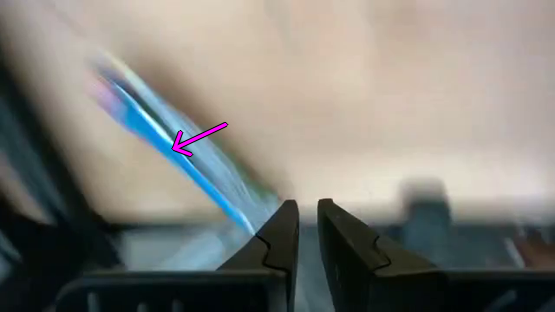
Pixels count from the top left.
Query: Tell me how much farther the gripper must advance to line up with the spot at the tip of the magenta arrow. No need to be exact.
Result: Close to 56 mm.
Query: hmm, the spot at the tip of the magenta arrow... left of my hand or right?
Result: Left, judging by the image.
